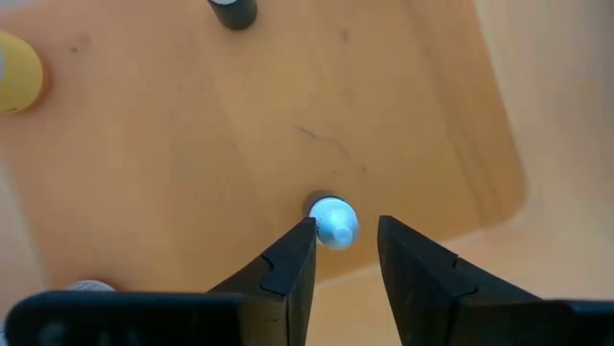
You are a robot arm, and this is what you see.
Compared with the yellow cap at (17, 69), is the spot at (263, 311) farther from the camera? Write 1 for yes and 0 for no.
0
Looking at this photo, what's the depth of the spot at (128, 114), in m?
0.143 m
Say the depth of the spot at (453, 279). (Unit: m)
0.063 m
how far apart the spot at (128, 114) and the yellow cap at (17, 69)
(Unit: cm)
4.2 cm
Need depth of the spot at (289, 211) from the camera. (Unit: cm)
14.6 cm
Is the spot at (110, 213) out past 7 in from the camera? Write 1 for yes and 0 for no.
0
